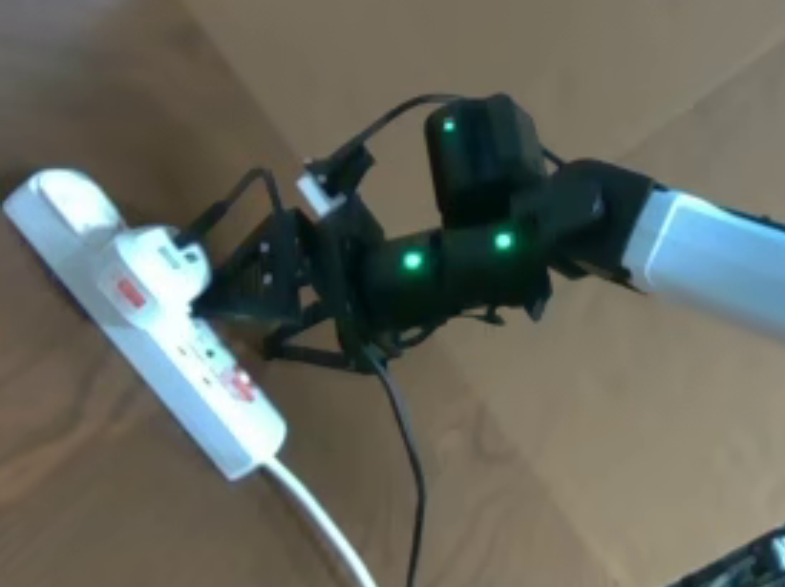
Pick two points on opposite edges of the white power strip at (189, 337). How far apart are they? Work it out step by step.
Physical size: about 20.6 cm
Endpoints: (48, 170), (279, 444)
Size in pixels = sqrt((279 - 48)^2 + (444 - 170)^2) = 358 px
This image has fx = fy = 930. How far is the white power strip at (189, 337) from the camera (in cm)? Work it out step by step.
Distance = focal length * physical size / size in pixels = 930 * 20.6 / 358 = 53.5 cm
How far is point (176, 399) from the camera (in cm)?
54.7
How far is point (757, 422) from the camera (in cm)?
95.3
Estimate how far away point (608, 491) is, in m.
1.010
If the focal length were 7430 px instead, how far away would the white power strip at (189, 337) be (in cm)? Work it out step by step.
Distance = focal length * physical size / size in pixels = 7430 * 20.6 / 358 = 427.5 cm
